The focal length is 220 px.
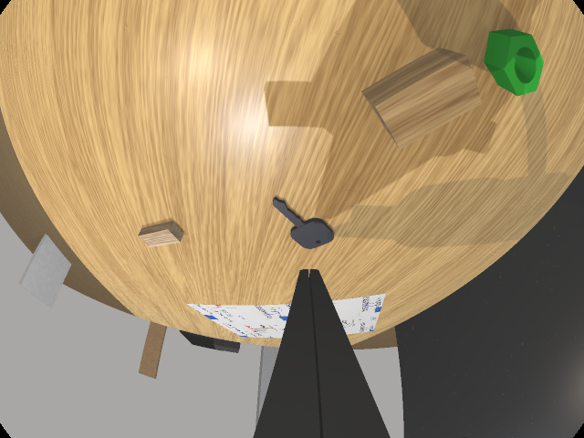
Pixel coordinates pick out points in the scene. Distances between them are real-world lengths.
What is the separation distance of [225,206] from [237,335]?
0.416m

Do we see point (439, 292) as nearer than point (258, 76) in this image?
No

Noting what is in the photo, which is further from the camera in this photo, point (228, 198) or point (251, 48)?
point (228, 198)

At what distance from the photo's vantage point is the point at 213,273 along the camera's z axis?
0.729 ft

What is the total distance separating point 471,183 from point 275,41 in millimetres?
153

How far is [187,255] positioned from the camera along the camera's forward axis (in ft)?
0.650

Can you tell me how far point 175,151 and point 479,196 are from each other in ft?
0.712

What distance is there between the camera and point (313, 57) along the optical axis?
0.258ft

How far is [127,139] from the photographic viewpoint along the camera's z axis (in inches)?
4.17

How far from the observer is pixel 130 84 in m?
0.081

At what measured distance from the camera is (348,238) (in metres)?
0.170

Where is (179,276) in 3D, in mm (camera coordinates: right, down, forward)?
(-135, 68, 235)

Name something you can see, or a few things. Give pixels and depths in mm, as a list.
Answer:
- key (307, 229): 157 mm
- block (424, 95): 66 mm

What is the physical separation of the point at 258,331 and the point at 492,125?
1.529ft

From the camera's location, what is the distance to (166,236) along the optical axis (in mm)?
162

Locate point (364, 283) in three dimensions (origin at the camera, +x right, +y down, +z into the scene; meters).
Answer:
(0.080, 0.071, 0.228)

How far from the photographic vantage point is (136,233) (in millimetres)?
177

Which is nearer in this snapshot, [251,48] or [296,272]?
[251,48]
